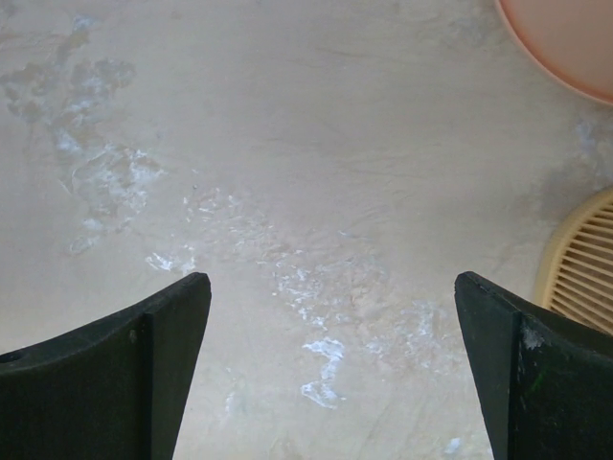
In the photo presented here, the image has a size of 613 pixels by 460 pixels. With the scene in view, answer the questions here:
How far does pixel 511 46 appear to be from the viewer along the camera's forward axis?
0.944 feet

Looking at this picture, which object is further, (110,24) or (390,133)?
(110,24)

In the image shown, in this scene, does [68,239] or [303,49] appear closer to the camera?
[303,49]

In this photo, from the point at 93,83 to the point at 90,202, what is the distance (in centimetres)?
10.1

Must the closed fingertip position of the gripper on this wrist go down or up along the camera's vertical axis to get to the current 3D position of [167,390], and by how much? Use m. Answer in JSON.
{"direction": "down", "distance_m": 0.025}

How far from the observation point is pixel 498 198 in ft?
0.97

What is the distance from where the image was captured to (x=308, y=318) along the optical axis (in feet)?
1.10

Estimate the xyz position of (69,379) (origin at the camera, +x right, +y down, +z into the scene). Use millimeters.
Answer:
(-40, 25, 72)

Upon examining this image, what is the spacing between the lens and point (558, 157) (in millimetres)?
286

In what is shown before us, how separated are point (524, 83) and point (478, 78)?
0.107ft

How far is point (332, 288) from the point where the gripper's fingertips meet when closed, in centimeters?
18.4

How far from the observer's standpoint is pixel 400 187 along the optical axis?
31.3cm

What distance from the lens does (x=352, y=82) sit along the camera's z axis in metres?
0.32

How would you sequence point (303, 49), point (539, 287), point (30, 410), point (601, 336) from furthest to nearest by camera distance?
point (303, 49), point (539, 287), point (601, 336), point (30, 410)

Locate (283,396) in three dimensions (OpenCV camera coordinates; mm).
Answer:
(-19, 140, 347)

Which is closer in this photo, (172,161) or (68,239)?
(172,161)

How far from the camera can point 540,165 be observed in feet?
0.95

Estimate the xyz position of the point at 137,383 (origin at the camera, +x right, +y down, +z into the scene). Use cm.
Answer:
(-3.8, 3.5, 9.6)

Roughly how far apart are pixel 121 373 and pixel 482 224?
0.28m

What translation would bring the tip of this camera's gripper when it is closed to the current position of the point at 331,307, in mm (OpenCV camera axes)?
(11, 44, 183)

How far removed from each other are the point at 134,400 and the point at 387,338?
0.26m

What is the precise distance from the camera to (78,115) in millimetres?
370

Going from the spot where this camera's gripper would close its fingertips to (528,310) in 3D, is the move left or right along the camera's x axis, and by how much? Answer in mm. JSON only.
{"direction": "right", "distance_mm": 46}

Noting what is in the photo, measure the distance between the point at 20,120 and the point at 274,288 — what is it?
10.73 inches

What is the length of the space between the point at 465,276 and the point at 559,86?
0.23m

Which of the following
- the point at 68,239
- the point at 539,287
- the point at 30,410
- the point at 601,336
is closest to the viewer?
the point at 30,410

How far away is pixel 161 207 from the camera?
35.9cm
